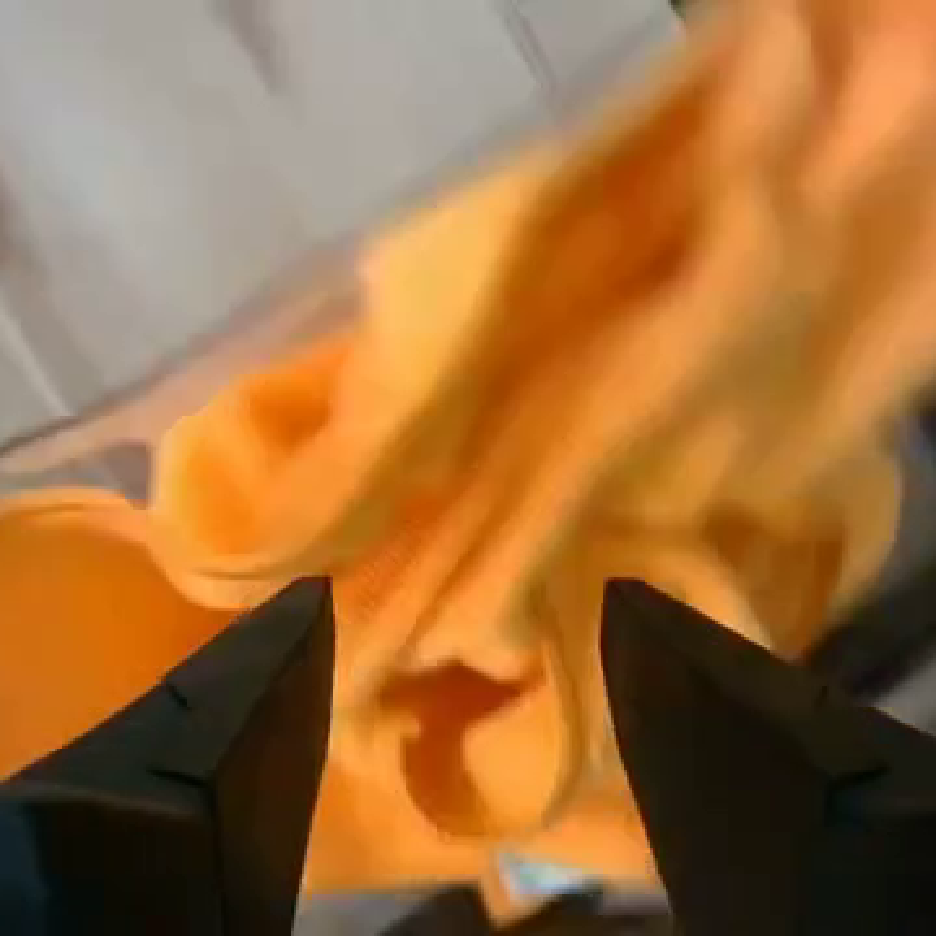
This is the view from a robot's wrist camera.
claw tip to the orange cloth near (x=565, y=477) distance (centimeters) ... 5.8
